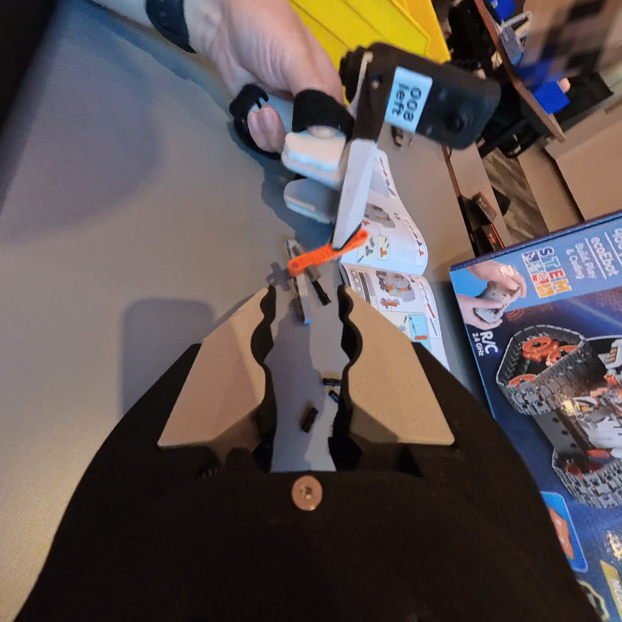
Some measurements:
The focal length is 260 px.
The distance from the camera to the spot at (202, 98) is 21.9 centimetres.
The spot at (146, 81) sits 19.5 centimetres from the camera.
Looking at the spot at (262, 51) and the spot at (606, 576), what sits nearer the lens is the spot at (262, 51).
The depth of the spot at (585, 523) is 20.8 centimetres.
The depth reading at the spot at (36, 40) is 16.0 centimetres.
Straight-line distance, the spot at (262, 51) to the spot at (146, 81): 9.5 centimetres.
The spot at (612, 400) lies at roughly 21.1 centimetres from the camera.
